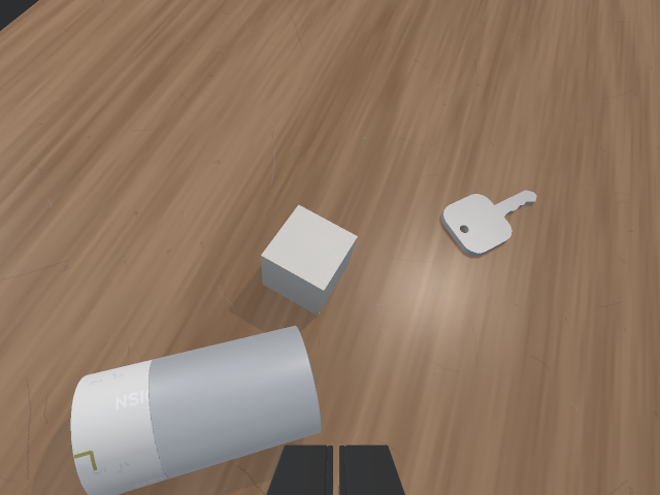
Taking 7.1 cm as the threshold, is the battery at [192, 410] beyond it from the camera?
Yes.
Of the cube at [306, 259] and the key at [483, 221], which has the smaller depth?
The cube.
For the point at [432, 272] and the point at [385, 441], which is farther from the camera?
The point at [432, 272].
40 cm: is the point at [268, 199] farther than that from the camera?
No.
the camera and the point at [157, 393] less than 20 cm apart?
Yes.
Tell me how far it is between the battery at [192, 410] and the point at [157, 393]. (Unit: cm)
Around 1.0 cm.
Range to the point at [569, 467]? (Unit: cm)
Around 14.9 cm.
